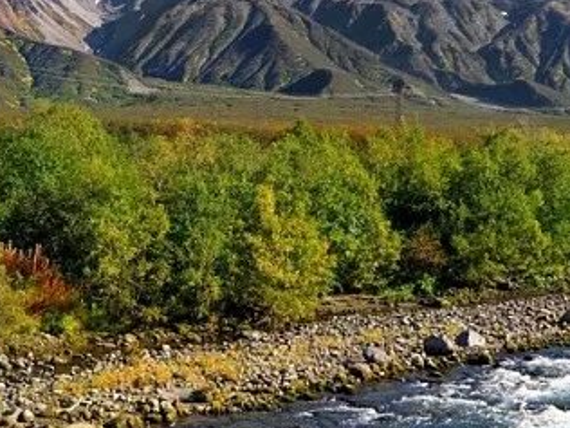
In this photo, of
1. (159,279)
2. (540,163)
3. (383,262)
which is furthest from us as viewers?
(540,163)

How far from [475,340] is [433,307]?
744 cm

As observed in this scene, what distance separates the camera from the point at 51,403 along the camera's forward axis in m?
27.1

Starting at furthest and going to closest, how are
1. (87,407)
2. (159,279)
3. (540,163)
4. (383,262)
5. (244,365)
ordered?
(540,163) > (383,262) > (159,279) > (244,365) > (87,407)

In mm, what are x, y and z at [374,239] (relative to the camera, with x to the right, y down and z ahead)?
(4238, 1200, 45672)

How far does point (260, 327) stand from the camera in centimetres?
3802

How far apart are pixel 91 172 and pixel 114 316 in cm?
661

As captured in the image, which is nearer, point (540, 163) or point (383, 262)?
point (383, 262)

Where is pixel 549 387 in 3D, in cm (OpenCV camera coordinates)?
(838, 551, 3081)

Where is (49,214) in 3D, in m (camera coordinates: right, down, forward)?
(-10.10, 0.00, 40.01)

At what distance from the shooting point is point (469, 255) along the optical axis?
47979mm

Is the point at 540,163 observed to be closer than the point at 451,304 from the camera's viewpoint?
No

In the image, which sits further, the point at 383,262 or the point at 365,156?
the point at 365,156

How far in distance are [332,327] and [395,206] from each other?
13.9 m

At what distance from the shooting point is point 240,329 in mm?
37444

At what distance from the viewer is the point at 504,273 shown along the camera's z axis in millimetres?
49657

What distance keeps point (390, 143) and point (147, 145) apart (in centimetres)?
1716

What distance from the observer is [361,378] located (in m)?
31.7

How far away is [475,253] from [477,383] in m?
17.2

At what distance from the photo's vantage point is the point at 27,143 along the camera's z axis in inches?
1858

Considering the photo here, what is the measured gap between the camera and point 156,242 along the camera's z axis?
38.2m

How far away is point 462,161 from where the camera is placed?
173ft

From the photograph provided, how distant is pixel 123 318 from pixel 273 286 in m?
6.23
